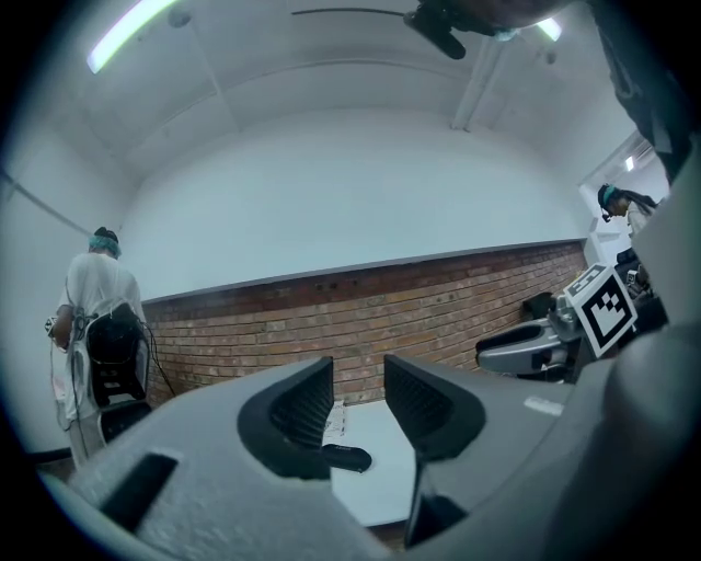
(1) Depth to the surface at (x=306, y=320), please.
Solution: 82.9 cm
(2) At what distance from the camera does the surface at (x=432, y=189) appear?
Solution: 85.9 cm
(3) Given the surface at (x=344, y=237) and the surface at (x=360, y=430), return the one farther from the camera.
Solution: the surface at (x=344, y=237)
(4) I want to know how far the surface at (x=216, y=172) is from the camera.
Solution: 94.3 cm
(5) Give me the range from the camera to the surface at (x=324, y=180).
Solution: 87.2 cm
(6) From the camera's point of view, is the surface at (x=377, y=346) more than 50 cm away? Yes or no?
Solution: yes
